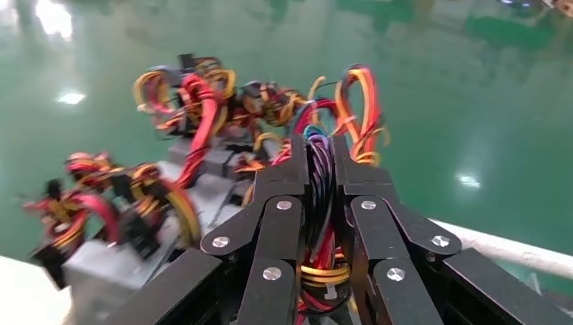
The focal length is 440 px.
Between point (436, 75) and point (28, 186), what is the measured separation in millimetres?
2973

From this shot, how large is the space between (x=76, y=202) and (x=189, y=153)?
11.3 centimetres

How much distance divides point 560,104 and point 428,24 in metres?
1.629

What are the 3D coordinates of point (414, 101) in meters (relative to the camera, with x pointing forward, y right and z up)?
(3.128, 0.926, 0.443)

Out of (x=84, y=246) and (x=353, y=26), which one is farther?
(x=353, y=26)

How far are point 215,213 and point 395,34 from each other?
13.467 feet

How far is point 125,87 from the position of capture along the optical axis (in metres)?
2.615

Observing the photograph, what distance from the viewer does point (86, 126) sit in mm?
2232

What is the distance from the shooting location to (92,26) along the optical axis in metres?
3.254

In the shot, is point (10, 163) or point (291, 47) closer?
point (10, 163)

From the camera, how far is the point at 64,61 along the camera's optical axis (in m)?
2.756

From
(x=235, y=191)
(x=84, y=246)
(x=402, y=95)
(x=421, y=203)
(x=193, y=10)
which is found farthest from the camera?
(x=193, y=10)

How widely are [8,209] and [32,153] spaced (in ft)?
1.238

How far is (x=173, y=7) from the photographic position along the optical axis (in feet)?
12.660

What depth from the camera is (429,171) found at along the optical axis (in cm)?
250.4

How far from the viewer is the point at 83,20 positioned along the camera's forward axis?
3.322 meters

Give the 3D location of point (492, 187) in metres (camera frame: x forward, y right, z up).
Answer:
(2.451, 1.163, -0.140)

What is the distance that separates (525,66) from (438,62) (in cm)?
88.4

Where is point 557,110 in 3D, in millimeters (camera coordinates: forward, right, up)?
(3301, 2087, 401)

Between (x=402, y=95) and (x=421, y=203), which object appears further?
(x=402, y=95)

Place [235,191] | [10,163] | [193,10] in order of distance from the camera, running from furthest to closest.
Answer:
[193,10] > [10,163] > [235,191]

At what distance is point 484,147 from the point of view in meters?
2.762

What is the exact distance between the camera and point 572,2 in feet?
19.179
